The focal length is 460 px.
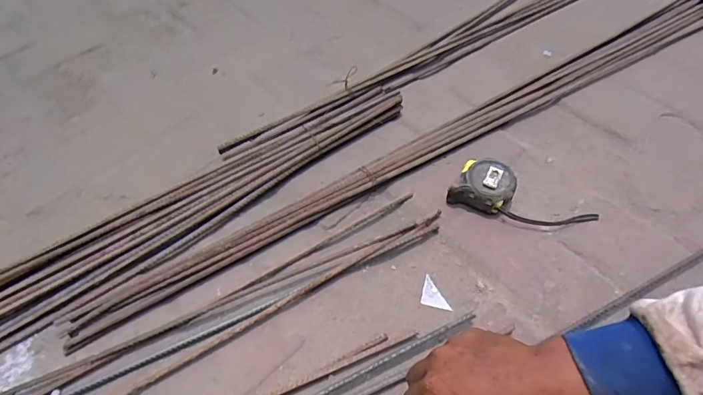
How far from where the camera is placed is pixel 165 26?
3.041 feet

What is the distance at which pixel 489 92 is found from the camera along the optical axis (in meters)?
0.75

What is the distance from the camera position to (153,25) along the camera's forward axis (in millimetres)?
929

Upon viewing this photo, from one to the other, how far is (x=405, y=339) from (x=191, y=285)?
0.28 m

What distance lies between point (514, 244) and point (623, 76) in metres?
0.38

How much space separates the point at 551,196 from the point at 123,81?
0.76 m

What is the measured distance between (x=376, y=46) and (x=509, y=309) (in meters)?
0.53

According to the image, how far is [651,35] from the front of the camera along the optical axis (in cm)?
79.3

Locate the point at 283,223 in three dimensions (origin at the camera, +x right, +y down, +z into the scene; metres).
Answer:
(-0.091, 0.035, 0.613)

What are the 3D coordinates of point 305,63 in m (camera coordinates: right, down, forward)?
(-0.084, -0.246, 0.839)

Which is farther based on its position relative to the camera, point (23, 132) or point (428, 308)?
point (23, 132)

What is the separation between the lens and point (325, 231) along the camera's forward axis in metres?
0.64

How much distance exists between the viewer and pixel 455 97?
757mm

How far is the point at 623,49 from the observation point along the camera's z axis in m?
0.78

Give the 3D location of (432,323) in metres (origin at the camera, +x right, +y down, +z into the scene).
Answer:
(0.099, 0.154, 0.557)

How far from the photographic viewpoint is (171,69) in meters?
0.86

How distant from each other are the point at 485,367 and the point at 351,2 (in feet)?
2.53

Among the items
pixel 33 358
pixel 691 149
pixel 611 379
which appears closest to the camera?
pixel 611 379

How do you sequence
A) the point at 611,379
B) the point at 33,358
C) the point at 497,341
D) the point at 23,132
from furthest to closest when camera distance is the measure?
the point at 23,132 > the point at 33,358 > the point at 497,341 > the point at 611,379

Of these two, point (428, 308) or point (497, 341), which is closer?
point (497, 341)

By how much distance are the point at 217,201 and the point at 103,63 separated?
45.1 centimetres

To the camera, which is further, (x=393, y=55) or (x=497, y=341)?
(x=393, y=55)

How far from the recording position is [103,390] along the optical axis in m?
0.51
